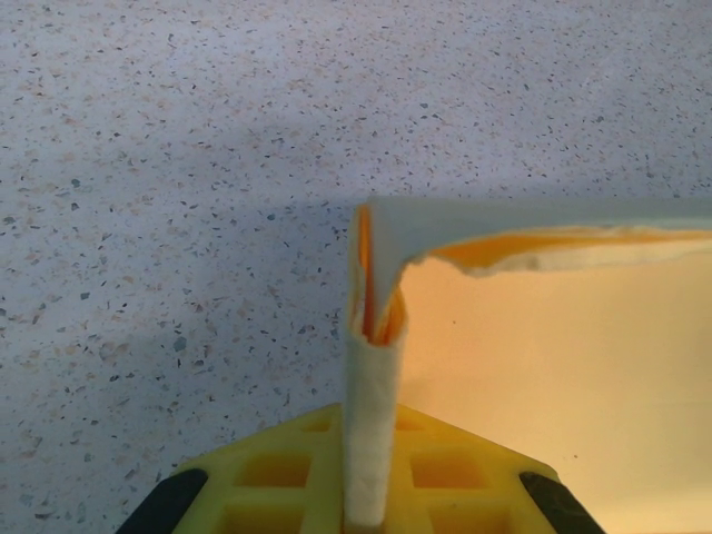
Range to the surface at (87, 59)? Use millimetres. 209
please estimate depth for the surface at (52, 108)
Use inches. 7.5
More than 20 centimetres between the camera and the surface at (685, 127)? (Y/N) Y
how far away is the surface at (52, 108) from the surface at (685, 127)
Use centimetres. 34.7
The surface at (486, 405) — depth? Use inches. 4.0
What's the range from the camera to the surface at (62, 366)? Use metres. 0.140
